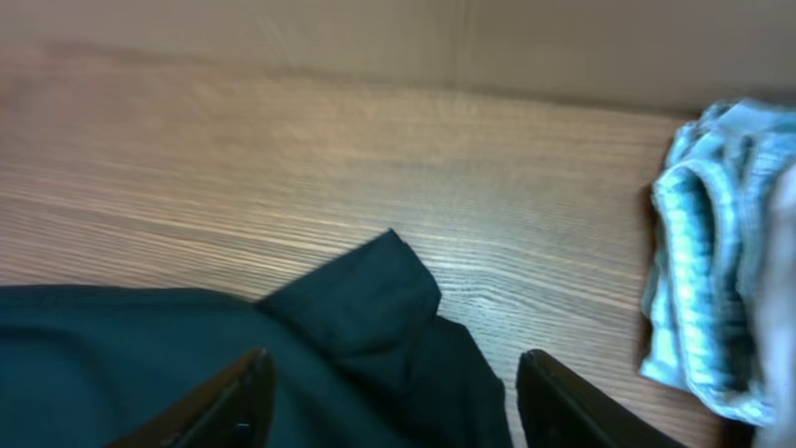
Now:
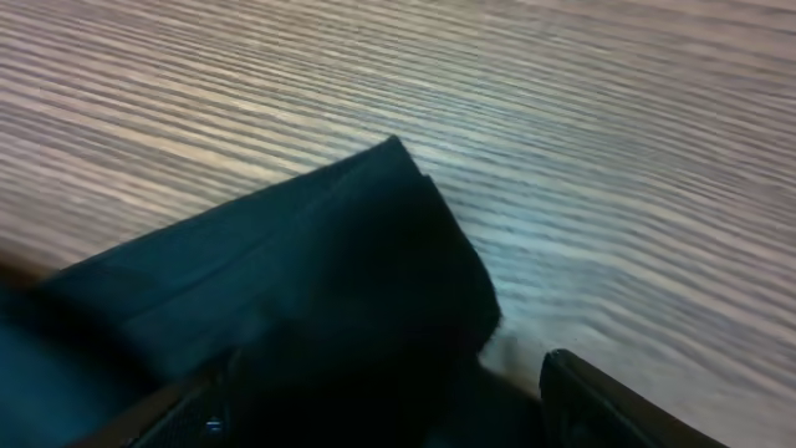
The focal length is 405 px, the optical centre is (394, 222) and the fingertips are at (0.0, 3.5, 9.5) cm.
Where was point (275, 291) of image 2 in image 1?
[346, 299]
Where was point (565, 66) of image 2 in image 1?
[460, 189]
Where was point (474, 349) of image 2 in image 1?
[434, 312]
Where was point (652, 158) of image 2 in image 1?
[501, 225]
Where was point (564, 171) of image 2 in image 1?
[464, 234]
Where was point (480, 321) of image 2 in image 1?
[434, 302]
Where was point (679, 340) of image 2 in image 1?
[521, 298]
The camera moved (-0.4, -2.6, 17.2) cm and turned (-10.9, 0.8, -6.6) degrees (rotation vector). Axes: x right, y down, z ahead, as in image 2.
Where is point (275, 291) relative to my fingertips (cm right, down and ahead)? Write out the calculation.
In image 1: (346, 299)
Lens distortion: small
With the camera's turn undone = (346, 299) rotated by (10.9, -0.8, 6.6) degrees = (337, 215)
Parallax in y = 215 - 291 = -76 px
Pixels from centre = 215 - 222 = -7 px
Depth = (focal length × move down - pixels from centre × move ahead) / parallax = (405 × (-2.6) - (-7) × 17.2) / (-76) = (-1053 - (-120.4)) / (-76) = -932.6 / (-76) = 12.3 cm
Right of the camera = (x - centre x) × depth / focal length = (275 - 394) × 12.3 / 405 = -3.6 cm
Down from the camera = (y - centre y) × depth / focal length = (291 - 222) × 12.3 / 405 = 2.1 cm
From the fingertips = (right, down, depth) - fingertips = (-3.6, 2.1, 12.3) - (0.0, 3.5, 9.5) = (-3.6, -1.4, 2.8) cm
Would closing now pinch that exact spot? no
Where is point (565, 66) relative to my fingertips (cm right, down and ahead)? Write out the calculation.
In image 1: (460, 189)
Lens distortion: small
With the camera's turn undone = (460, 189) rotated by (10.9, -0.8, 6.6) degrees = (464, 117)
Parallax in x = 464 - 565 = -101 px
Pixels from centre = 464 - 394 = 70 px
Depth = (focal length × move right - pixels from centre × move ahead) / parallax = (405 × (-0.4) - 70 × 17.2) / (-101) = (-162 - 1204) / (-101) = -1366 / (-101) = 13.5 cm
Right of the camera = (x - centre x) × depth / focal length = (565 - 394) × 13.5 / 405 = 5.7 cm
Down from the camera = (y - centre y) × depth / focal length = (66 - 222) × 13.5 / 405 = -5.2 cm
From the fingertips = (right, down, depth) - fingertips = (5.7, -5.2, 13.5) - (0.0, 3.5, 9.5) = (5.7, -8.7, 4.0) cm
Would closing now pinch that exact spot? no
